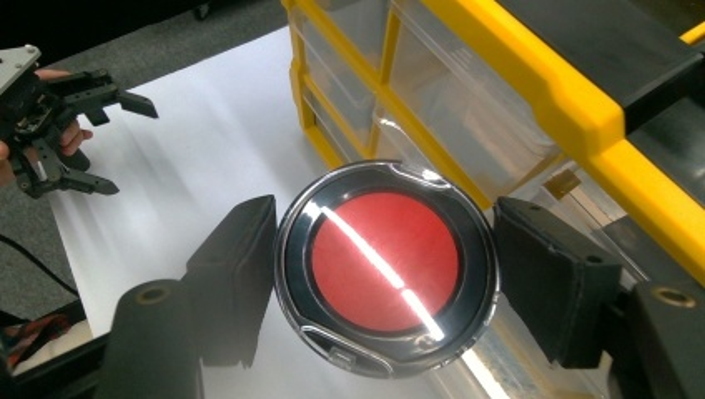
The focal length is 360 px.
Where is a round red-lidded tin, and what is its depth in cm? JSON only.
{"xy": [388, 278], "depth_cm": 8.4}
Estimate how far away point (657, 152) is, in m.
0.129
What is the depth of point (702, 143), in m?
0.131
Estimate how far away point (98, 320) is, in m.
0.384
